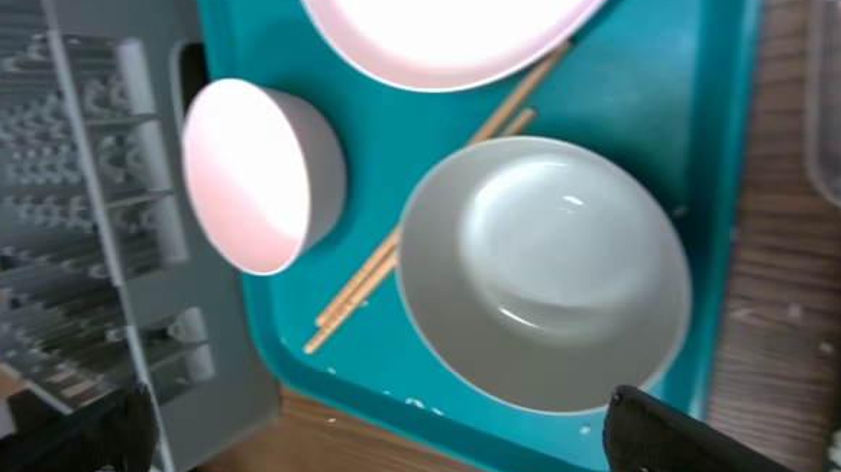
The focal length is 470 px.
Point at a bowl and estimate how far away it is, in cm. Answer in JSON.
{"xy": [544, 280], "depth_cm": 23.3}
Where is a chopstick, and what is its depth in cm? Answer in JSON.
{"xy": [377, 267], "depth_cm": 29.7}
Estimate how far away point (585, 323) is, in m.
0.224
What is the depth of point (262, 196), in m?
0.337
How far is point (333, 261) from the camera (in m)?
0.324
